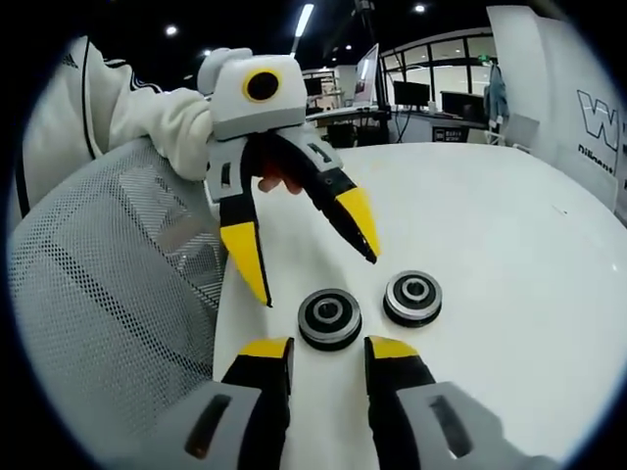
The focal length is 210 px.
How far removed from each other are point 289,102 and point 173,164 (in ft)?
0.595

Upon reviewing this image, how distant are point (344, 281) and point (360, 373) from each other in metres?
0.080

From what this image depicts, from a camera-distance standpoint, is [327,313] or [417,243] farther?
[417,243]

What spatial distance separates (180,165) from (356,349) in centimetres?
27.3

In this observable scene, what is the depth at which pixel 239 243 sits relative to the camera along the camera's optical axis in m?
0.108

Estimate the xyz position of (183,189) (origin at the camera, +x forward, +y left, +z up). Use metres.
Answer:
(0.217, 0.180, 0.065)

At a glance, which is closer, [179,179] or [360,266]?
[360,266]

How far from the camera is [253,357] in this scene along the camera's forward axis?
0.083 meters

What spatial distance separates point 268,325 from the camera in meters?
0.146

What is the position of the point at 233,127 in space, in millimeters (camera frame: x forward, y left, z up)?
(129, 68, 85)

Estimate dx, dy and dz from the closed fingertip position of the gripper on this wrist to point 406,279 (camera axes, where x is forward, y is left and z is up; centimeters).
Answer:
(1.4, -5.6, 3.3)

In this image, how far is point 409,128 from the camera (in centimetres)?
195.0

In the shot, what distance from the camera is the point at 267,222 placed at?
0.884 ft

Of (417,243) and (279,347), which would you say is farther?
(417,243)

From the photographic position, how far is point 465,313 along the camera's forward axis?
12.4 centimetres

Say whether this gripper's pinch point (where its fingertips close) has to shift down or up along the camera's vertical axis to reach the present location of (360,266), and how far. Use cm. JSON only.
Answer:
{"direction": "up", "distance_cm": 3.8}

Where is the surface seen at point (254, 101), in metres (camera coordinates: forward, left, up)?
(0.117, 0.049, 0.099)

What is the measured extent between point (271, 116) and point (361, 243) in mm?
116

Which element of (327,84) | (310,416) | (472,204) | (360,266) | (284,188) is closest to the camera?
(310,416)

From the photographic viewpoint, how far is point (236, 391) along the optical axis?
0.181 feet

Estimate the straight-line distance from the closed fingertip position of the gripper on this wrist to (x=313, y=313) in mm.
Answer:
18

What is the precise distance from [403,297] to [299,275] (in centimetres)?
9.4

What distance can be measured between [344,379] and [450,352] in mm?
72

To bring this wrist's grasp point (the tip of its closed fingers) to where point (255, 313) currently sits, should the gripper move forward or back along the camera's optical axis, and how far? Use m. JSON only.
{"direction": "forward", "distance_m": 0.030}

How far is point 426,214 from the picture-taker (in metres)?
0.235

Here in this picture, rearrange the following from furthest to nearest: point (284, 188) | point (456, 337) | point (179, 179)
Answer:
point (284, 188) > point (179, 179) > point (456, 337)

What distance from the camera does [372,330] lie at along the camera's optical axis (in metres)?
0.132
